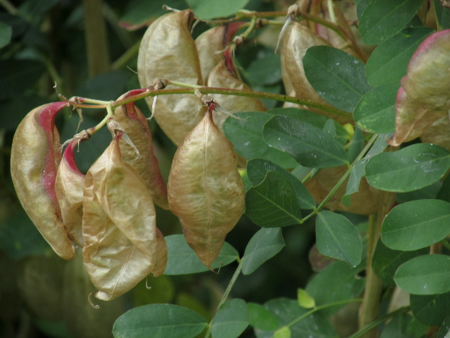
[request] Does the width of the shriveled pod at <118, 227> exceed 3.7 cm?
Options: Yes | No
[reply] No
[request] What's the physical length of the translucent pod membrane at <40, 174>?
Options: 12.2 cm | 5.8 cm
[reply] 5.8 cm
[request] how big is the shriveled pod at <118, 227> lengthwise
Options: 0.9 cm | 1.7 cm | 3.1 cm | 5.5 cm
[reply] 5.5 cm
[request] If I drew a straight line from the shriveled pod at <118, 227> to the translucent pod membrane at <40, 174>, how long would it be?
Options: 7.9 cm | 4.6 cm | 13.5 cm | 23.2 cm
[reply] 4.6 cm
